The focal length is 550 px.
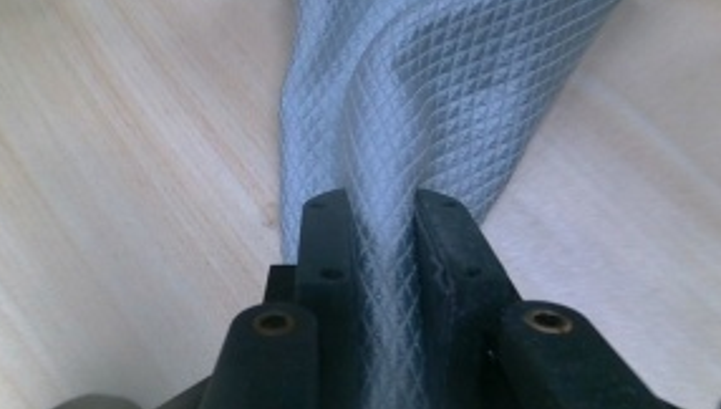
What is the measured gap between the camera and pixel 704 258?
0.121 m

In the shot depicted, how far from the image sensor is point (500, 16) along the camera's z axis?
0.096m

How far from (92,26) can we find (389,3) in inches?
3.73

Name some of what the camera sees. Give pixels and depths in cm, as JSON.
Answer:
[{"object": "pale grey waffle-weave cleaning cloth", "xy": [429, 64], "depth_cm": 9.5}]

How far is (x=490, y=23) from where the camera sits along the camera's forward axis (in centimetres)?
9.6

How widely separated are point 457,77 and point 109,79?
3.83 inches

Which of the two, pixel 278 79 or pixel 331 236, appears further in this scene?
pixel 278 79

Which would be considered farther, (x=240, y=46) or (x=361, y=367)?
(x=240, y=46)

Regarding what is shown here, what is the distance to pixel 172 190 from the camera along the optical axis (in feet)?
0.442

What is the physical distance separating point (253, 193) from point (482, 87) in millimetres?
61

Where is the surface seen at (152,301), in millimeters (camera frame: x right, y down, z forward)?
(-50, 23, 128)

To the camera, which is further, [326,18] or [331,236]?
[326,18]

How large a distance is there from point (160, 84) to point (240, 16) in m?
0.028

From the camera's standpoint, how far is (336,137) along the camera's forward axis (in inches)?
3.99

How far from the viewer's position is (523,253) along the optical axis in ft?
0.408

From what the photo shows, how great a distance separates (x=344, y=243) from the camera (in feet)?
0.262

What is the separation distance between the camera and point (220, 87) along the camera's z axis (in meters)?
0.141

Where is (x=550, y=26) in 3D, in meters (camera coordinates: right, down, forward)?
(0.034, -0.032, 0.100)
